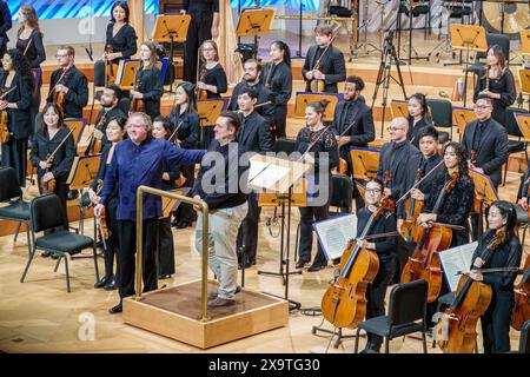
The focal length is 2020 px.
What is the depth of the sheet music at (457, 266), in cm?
1221.4
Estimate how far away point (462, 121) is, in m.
17.125
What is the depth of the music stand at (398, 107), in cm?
1736.1
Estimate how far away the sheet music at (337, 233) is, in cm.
1280.5
